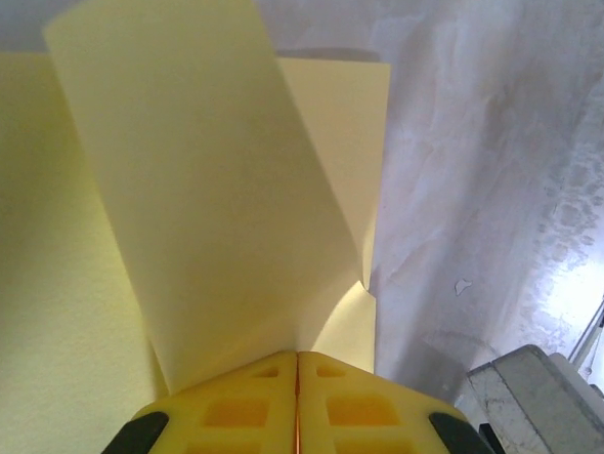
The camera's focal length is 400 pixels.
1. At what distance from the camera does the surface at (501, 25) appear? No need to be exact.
0.13 meters
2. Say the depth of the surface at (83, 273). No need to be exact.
0.06 meters
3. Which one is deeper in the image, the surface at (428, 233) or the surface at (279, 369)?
The surface at (428, 233)
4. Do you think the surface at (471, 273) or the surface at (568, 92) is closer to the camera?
The surface at (471, 273)
